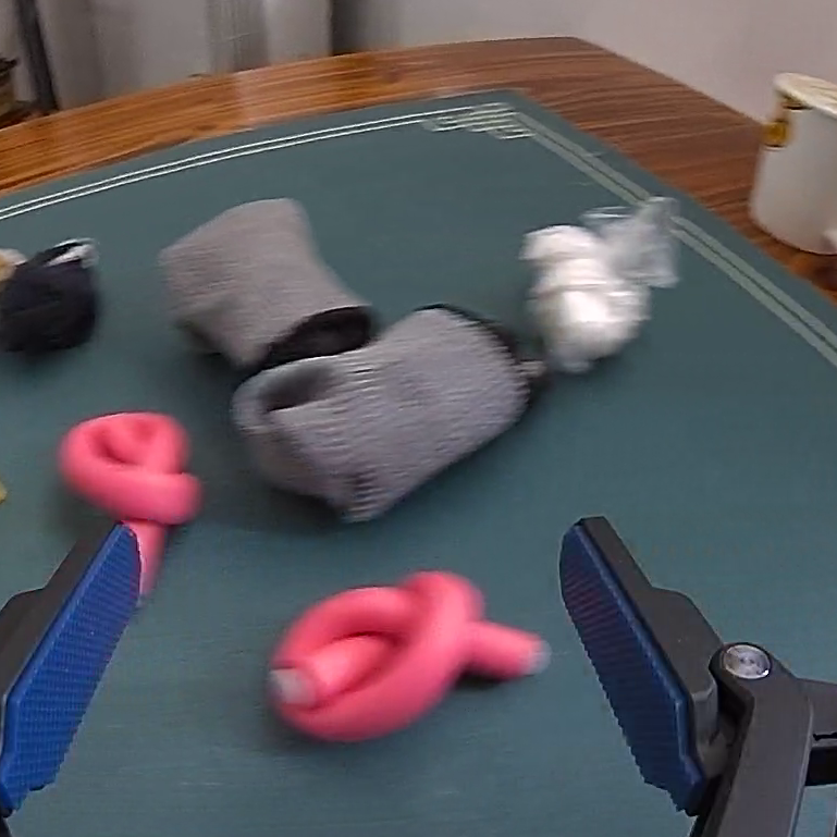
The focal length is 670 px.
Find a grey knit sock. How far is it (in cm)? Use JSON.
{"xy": [353, 427], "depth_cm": 21.3}
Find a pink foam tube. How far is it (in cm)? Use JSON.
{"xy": [371, 657], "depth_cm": 17.2}
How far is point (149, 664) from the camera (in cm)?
19.2
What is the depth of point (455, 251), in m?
0.370
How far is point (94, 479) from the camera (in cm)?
22.0
